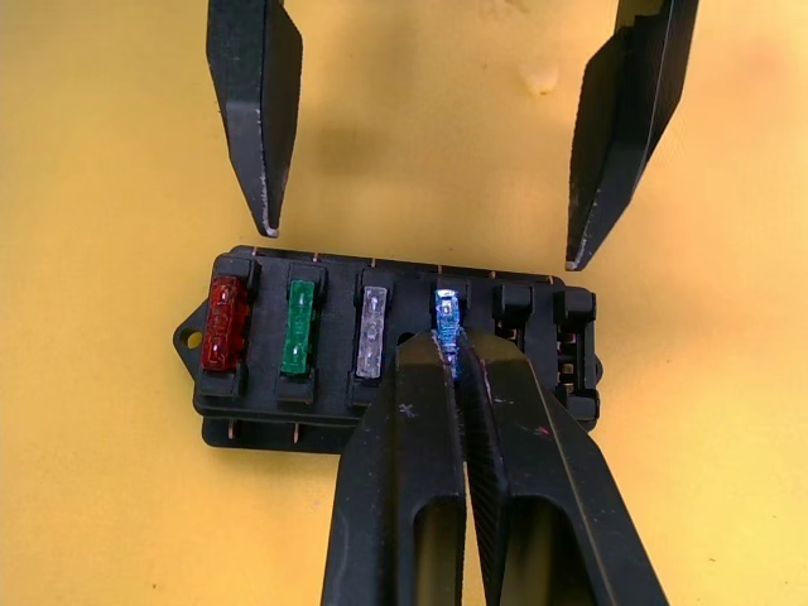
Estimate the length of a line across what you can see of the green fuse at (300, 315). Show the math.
Real size ≈ 2.2 cm
Edge pixels: (294, 375), (304, 280)
Size in pixels = sqrt((304 - 294)^2 + (375 - 280)^2) = 96 px
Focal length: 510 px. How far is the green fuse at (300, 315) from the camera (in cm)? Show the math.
Distance = focal length * real size / size in pixels = 510 * 2.2 / 96 = 11.7 cm
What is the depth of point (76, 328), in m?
0.129
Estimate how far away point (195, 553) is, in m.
0.120
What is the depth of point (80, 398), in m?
0.125
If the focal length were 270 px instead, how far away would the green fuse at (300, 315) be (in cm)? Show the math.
Distance = focal length * real size / size in pixels = 270 * 2.2 / 96 = 6.2 cm
